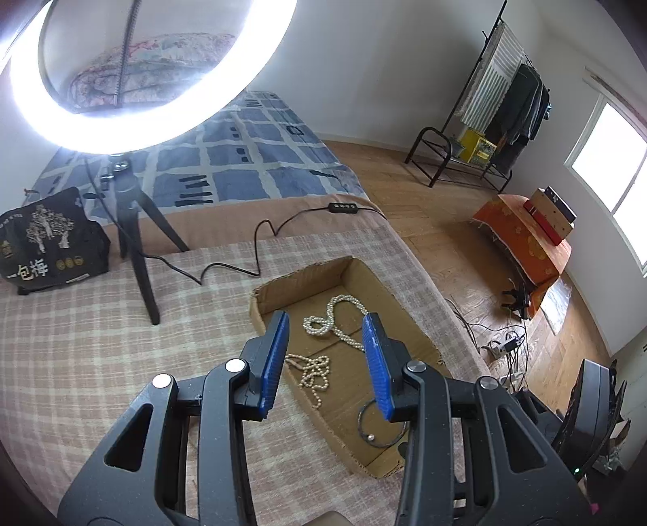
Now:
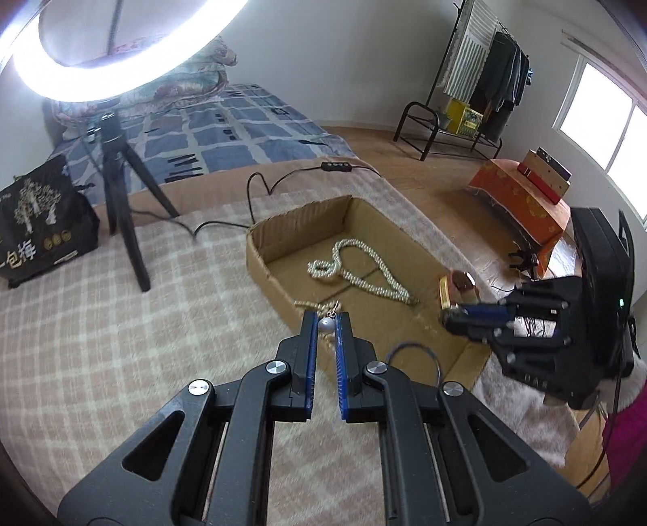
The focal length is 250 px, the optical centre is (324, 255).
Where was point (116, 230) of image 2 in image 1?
[126, 257]
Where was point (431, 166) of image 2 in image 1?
[438, 194]
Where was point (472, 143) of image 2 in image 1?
[482, 173]
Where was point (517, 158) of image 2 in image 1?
[525, 193]
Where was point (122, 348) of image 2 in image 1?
[135, 377]
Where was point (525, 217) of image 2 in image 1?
[524, 256]
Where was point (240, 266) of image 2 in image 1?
[243, 312]
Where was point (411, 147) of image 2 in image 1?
[421, 171]
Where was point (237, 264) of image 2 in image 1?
[240, 310]
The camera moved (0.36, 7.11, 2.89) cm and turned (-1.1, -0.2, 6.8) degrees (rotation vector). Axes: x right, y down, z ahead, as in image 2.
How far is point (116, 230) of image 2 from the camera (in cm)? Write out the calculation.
In image 1: (126, 257)
Lens distortion: too large to triangulate
Depth by eye ≈ 28.0 cm
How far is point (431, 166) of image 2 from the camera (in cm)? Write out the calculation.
In image 1: (438, 194)
Lens distortion: too large to triangulate
Depth by eye ≈ 160.2 cm
